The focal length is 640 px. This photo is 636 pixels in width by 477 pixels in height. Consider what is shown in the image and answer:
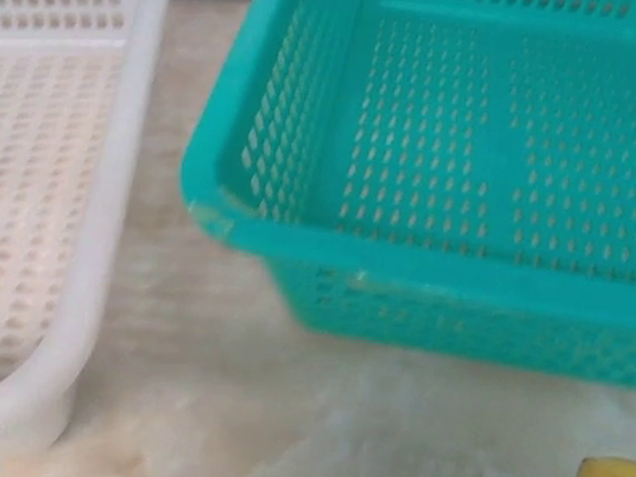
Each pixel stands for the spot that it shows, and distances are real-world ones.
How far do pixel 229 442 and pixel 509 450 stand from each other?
114mm

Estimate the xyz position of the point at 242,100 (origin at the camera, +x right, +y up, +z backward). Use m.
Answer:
(-0.027, 0.049, -0.227)

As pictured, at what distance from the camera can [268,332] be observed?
0.949 feet

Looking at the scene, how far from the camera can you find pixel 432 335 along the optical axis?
0.867 ft

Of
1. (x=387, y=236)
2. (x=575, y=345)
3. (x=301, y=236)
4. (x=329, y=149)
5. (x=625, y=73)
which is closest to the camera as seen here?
(x=301, y=236)

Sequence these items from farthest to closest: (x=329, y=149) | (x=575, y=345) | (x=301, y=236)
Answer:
(x=329, y=149) > (x=575, y=345) > (x=301, y=236)

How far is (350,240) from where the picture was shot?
0.19 metres

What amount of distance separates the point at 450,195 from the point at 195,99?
6.58 inches

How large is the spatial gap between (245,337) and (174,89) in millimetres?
186

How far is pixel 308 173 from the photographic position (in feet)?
1.06

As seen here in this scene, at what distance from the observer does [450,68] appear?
418 mm

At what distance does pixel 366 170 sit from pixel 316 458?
0.17 m

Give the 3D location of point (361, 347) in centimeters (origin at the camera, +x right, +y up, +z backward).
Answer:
(1.9, -4.9, -28.6)

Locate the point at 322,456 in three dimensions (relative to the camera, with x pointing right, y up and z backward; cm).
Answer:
(0.2, -8.8, -25.4)

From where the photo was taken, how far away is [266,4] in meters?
0.27

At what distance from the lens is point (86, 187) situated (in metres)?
0.33

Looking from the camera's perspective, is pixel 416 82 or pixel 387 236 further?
pixel 416 82

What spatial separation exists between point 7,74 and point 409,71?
25.6cm

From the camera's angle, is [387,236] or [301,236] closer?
[301,236]

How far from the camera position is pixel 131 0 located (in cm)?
38.9

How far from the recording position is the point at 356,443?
0.26 meters

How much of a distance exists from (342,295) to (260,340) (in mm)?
64

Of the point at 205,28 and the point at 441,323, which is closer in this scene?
the point at 441,323
